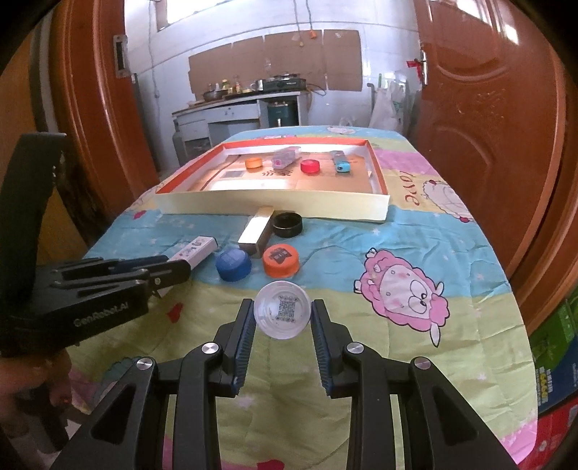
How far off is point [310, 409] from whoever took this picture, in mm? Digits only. 101
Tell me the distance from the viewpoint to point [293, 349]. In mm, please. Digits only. 131
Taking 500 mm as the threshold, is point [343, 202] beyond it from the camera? Nope.
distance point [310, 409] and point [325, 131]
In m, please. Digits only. 0.636
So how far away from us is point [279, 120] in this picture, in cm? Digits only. 163.0
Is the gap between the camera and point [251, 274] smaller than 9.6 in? Yep.
